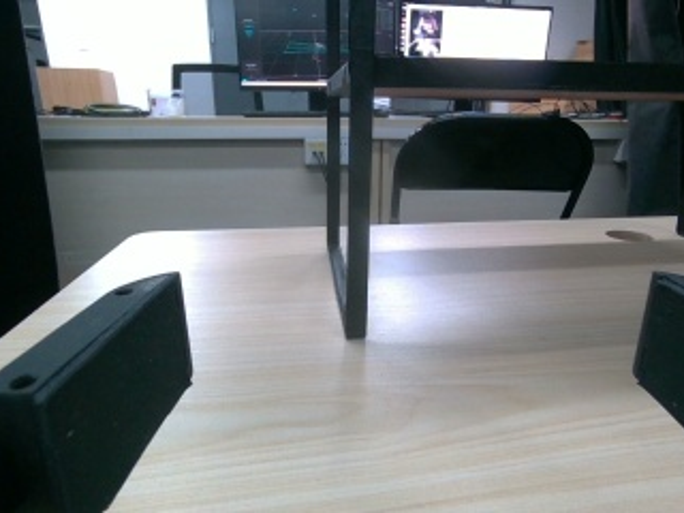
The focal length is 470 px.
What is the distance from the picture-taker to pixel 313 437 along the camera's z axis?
0.262m

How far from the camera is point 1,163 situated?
116.9cm

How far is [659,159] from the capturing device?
1.340 m

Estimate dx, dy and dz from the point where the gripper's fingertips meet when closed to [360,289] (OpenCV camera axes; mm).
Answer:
(0, 19, 265)

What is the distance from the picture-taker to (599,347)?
1.180 feet

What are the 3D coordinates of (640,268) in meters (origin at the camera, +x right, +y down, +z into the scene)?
(0.361, 0.014, 0.542)

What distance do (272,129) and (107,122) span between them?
484mm

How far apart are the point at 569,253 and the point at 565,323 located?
0.228 metres

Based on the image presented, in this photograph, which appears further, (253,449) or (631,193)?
(631,193)

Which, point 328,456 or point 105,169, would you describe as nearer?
point 328,456

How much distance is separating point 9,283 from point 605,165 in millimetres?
1903

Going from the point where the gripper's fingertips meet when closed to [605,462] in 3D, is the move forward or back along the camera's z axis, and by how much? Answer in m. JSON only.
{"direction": "forward", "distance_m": 0.124}

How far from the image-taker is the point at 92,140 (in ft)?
4.731

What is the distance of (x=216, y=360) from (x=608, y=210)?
1761 millimetres

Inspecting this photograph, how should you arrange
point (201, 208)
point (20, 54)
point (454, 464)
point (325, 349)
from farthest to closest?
point (201, 208) > point (20, 54) > point (325, 349) > point (454, 464)

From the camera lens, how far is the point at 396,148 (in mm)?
1581

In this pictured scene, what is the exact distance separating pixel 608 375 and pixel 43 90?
4.244 meters

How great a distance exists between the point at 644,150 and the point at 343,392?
1.470 m

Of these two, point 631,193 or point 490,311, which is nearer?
point 490,311

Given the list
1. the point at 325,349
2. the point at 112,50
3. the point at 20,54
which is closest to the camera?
the point at 325,349

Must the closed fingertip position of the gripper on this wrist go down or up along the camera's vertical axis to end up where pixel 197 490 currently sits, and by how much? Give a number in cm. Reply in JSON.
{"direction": "down", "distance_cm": 10.4}

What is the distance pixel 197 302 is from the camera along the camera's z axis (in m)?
0.458

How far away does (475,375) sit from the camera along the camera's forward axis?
32.4 cm

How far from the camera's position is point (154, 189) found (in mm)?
1501

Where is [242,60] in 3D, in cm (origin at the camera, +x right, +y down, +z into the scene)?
(-37.2, -73.6, 176.6)

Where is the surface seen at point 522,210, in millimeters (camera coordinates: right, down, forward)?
(624, -159, 1573)

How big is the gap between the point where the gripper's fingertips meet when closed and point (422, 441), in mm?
176
